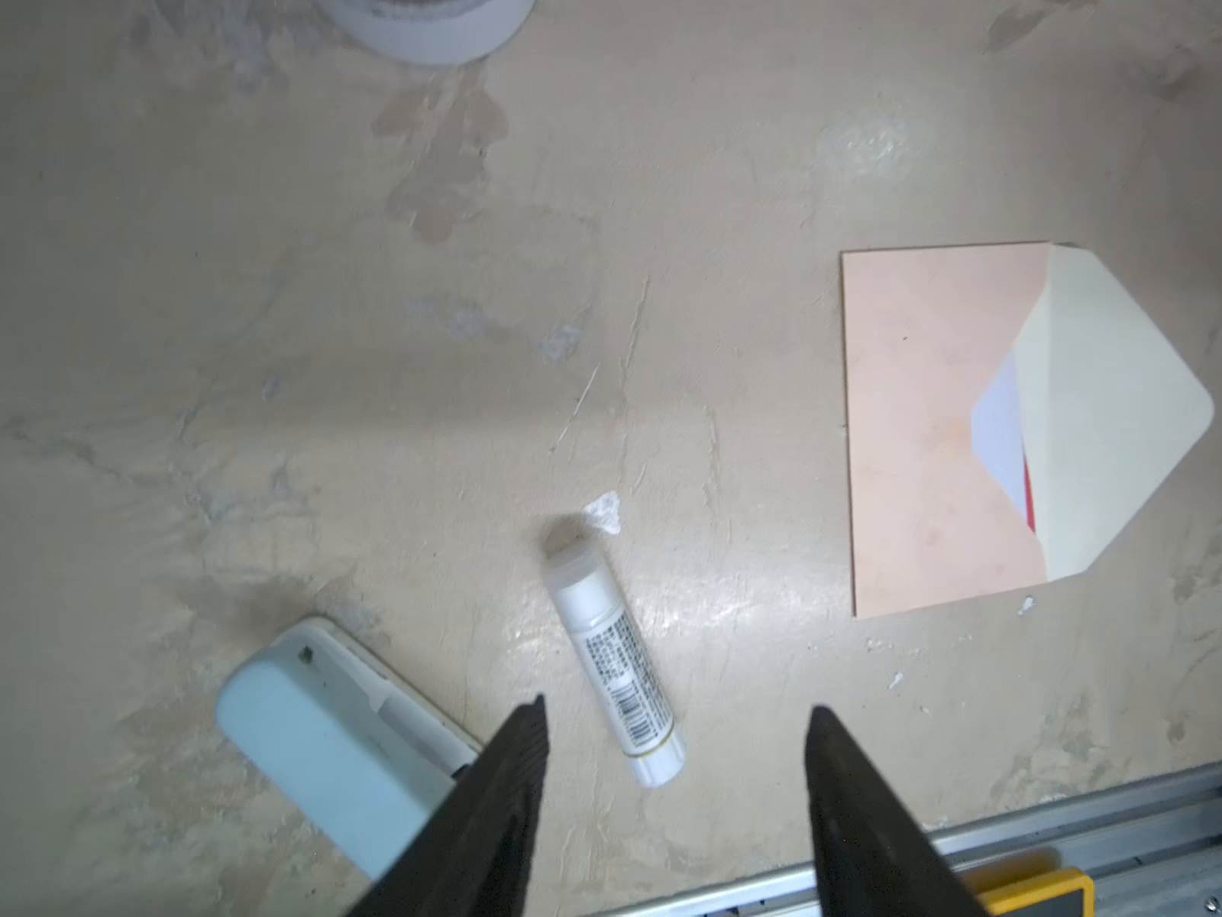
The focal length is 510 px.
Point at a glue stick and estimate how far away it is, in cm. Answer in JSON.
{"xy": [616, 659], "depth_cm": 20.1}
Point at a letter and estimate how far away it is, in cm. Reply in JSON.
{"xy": [996, 428], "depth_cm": 25.2}
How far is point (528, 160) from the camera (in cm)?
20.2
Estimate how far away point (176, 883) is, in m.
0.200
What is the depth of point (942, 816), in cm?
27.0
